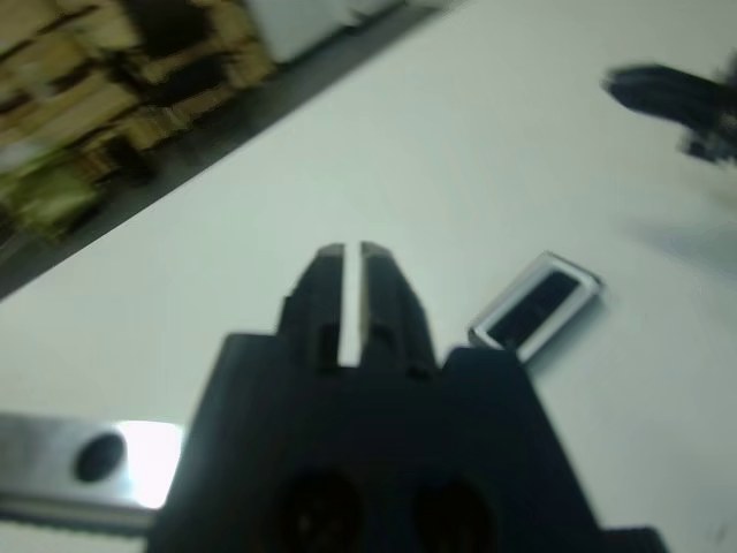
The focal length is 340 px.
How far is the point at <29, 198> from the point at <175, 73> in feet? Just the number. 3
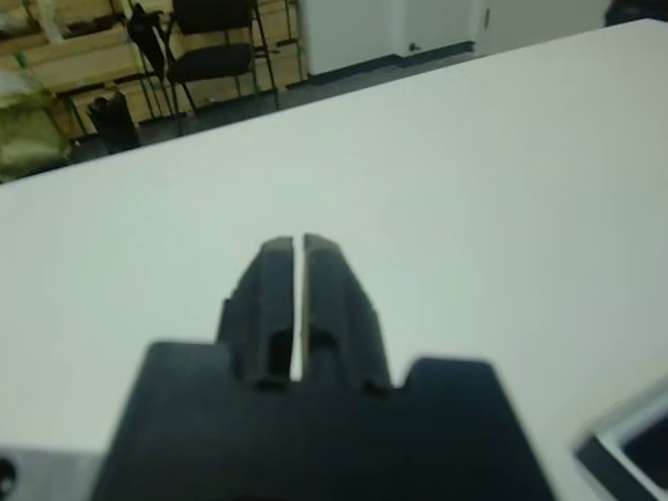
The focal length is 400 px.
How far is the point at <451, 153> from the point at <102, 37> in feet? Just the number. 7
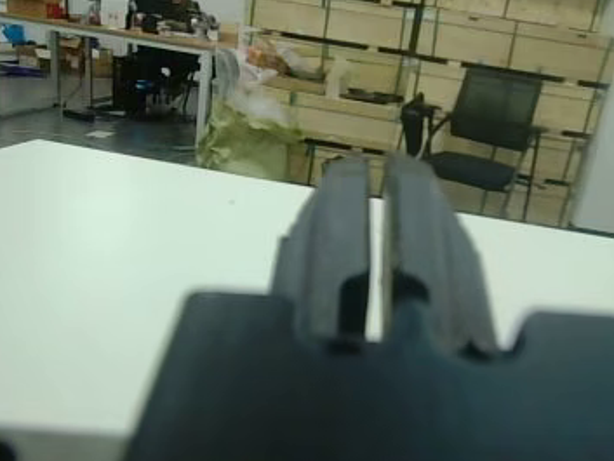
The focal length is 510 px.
How far is the point at <185, 124> from the point at <600, 70> in feet? Just the number. 8
